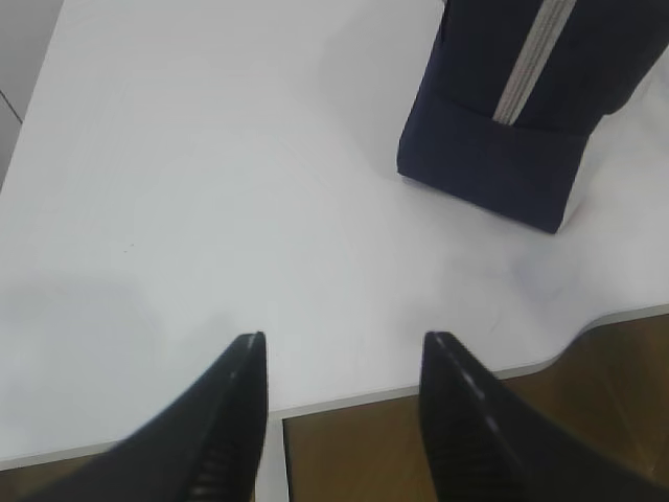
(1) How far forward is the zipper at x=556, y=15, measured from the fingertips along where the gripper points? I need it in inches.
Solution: Roughly 7.8 inches.
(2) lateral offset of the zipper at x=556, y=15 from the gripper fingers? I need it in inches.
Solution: 4.5 inches to the right.
